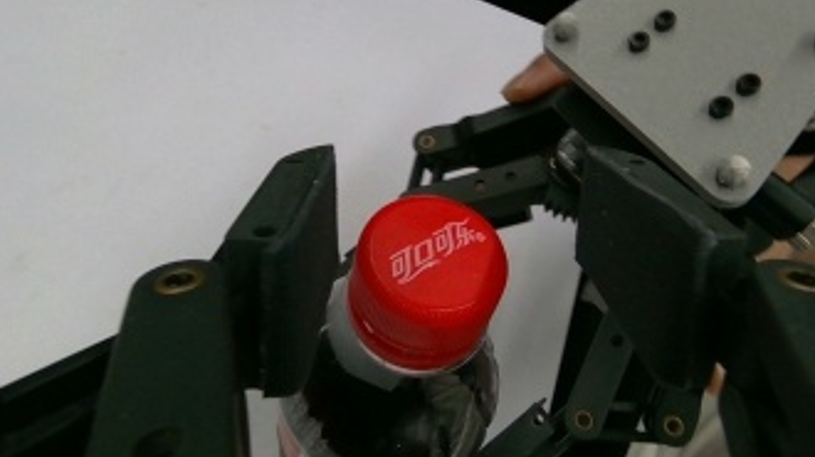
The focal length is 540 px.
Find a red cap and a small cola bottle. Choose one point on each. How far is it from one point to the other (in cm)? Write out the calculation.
Red cap: at (430, 265), depth ~ 11.1 cm
Small cola bottle: at (386, 416), depth ~ 13.0 cm
Difference across the image ~ 4.1 cm
Depth difference = 13.0 - 11.1 = 1.9 cm
Distance = sqrt(difference across the image**2 + depth difference**2) = sqrt(4.1**2 + 1.9**2) = 4.5 cm
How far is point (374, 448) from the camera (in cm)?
13.1
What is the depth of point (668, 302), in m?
0.08
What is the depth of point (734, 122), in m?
0.11
